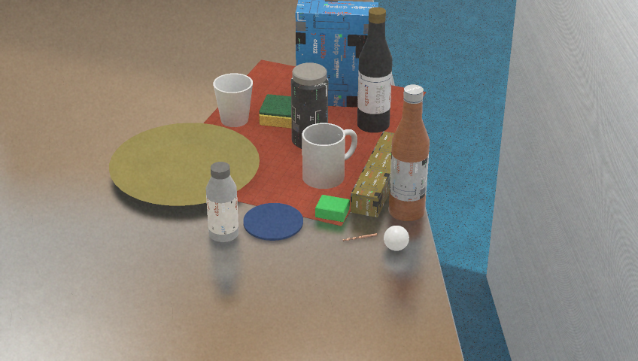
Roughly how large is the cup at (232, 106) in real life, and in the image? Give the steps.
Real size ~ 9.9 cm
Opposite edges: (232, 74), (232, 126)
Apparent size = 126 - 74 = 52 px
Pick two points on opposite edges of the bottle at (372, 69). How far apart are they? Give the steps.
Real size ~ 5.7 cm
Opposite edges: (359, 69), (391, 70)
Apparent size = sqrt((391 - 359)**2 + (70 - 69)**2) = 32 px
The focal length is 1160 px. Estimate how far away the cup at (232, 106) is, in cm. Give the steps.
Depth = focal length * real size / apparent size = 1160 * 9.9 / 52 = 220.8 cm
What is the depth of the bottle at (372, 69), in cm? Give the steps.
Depth = focal length * real size / apparent size = 1160 * 5.7 / 32 = 206.6 cm
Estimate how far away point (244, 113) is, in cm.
212.0
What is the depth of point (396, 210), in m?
1.890
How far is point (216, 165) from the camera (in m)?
1.797
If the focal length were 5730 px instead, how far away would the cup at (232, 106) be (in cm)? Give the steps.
Depth = focal length * real size / apparent size = 5730 * 9.9 / 52 = 1090.9 cm
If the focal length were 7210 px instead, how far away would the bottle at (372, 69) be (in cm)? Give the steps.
Depth = focal length * real size / apparent size = 7210 * 5.7 / 32 = 1284.3 cm
